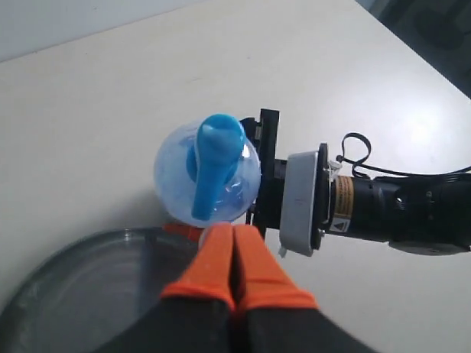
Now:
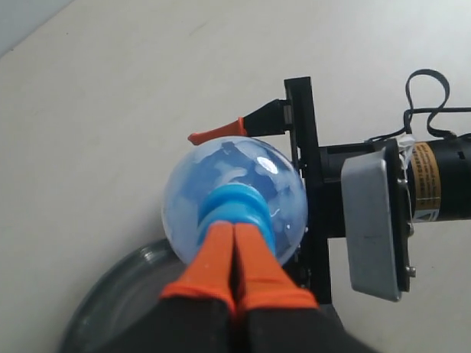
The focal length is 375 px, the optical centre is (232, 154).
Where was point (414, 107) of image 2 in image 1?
[345, 156]
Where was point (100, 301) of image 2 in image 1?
[60, 263]
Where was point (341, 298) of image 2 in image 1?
hidden
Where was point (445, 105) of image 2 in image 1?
[368, 162]
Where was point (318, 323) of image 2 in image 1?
on the gripper
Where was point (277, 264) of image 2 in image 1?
on the gripper
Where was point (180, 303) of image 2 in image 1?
on the gripper
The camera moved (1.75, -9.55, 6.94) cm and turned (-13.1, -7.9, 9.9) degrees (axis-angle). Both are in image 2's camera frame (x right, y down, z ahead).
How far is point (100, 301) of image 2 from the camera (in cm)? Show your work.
Same point in image 1: (60, 263)
Lens distortion: small
Without the rotation = (60, 263) rotated by (13.1, 7.9, -9.9) degrees = (137, 193)
Disparity in y = 193 - 301 = -108 px
Pixels from centre = 193 - 154 = 39 px
Depth = (focal length × move down - pixels from centre × move ahead) / disparity = (375 × (-9.55) - 39 × 6.94) / (-108) = (-3581.25 - 270.66) / (-108) = -3851.91 / (-108) = 35.7 cm
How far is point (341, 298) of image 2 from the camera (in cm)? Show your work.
Same point in image 1: hidden, so can't triangulate
Depth ≈ 36.8 cm
